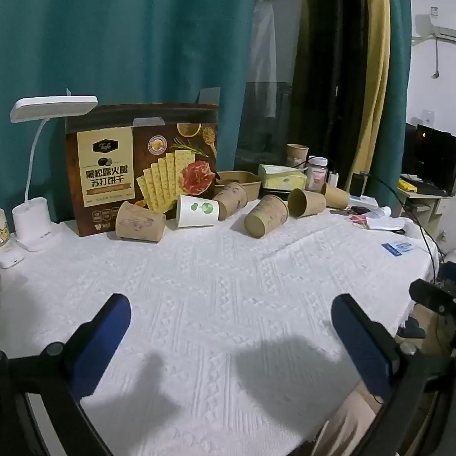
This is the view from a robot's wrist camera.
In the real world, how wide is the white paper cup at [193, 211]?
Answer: 6 centimetres
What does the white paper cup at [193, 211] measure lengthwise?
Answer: 9 centimetres
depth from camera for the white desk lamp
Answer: 40 centimetres
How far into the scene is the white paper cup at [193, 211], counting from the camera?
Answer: 50 centimetres
